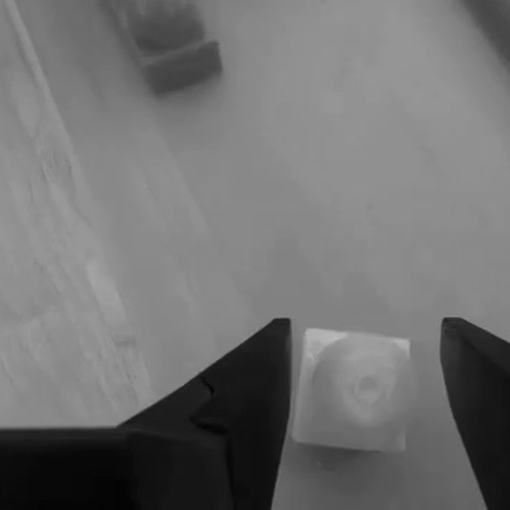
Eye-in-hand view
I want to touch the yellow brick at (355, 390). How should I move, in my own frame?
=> 0.1 inches left, 0.5 inches down and 0.2 inches back
